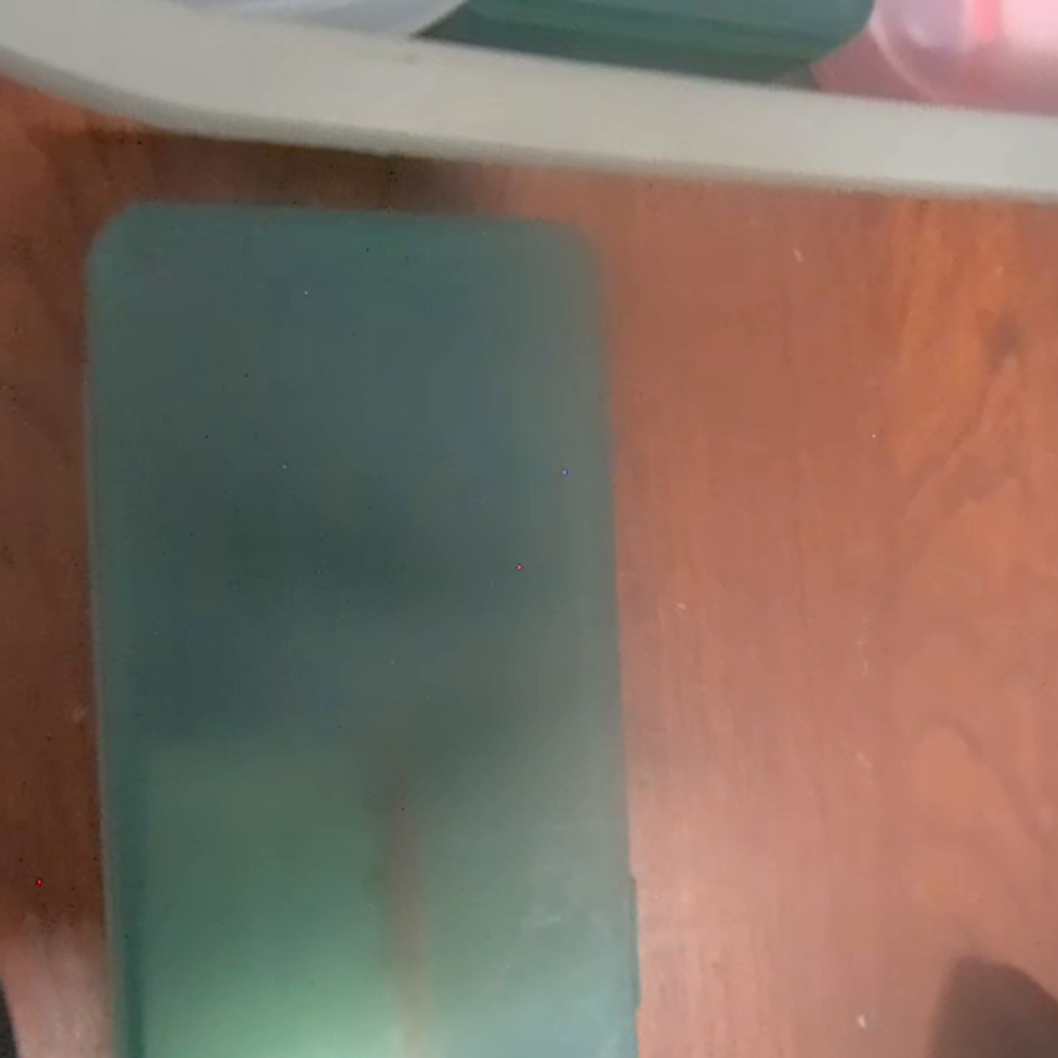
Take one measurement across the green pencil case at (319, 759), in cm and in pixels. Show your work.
Actual size ≈ 7.0 cm
Opposite edges: (100, 770), (621, 744)
Size in the image = √((621 − 100)² + (770 − 744)²) = 522 px
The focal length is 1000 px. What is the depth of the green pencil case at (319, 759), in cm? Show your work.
Depth = focal length × actual size ÷ size in the image = 1000 × 7.0 ÷ 522 = 13.4 cm
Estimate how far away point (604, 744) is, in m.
0.143
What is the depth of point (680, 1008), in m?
0.169
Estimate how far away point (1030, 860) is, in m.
0.196
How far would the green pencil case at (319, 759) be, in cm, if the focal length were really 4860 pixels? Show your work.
Depth = focal length × actual size ÷ size in the image = 4860 × 7.0 ÷ 522 = 65.2 cm
